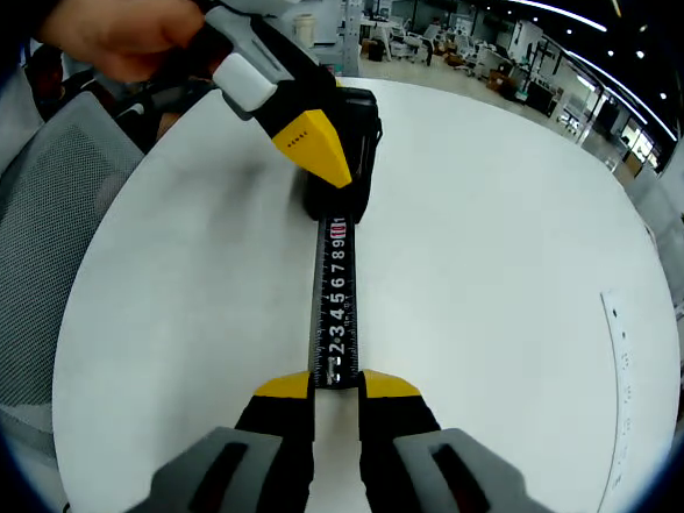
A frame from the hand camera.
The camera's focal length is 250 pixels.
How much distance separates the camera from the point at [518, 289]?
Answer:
159 millimeters
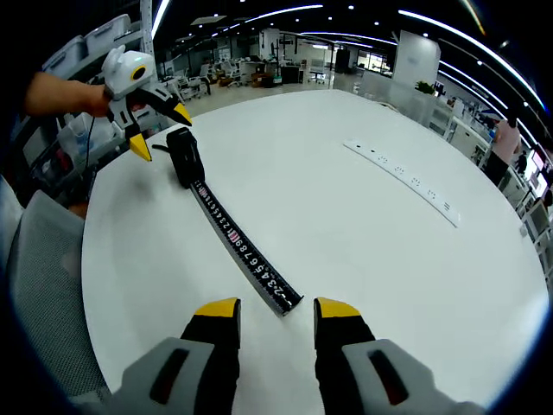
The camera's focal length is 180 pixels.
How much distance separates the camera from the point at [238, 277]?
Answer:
183 millimeters
